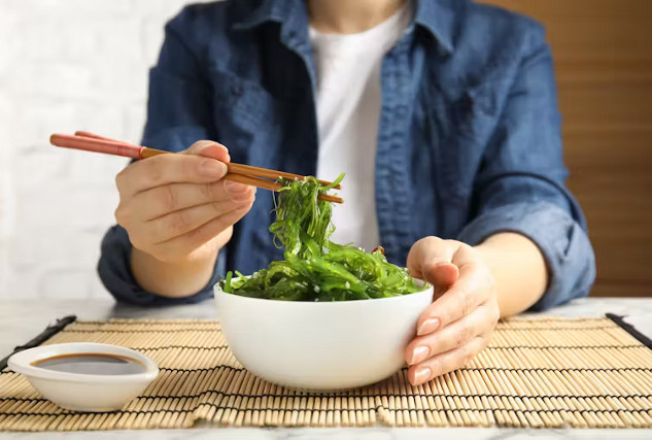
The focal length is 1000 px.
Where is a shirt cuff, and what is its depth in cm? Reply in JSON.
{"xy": [550, 242], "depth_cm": 91.2}
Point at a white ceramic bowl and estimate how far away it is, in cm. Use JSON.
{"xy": [321, 338], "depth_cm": 61.6}
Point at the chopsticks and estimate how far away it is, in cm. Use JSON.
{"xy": [144, 151], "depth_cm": 73.9}
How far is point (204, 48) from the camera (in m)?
1.118
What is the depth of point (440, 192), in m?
1.112
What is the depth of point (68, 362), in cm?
65.1
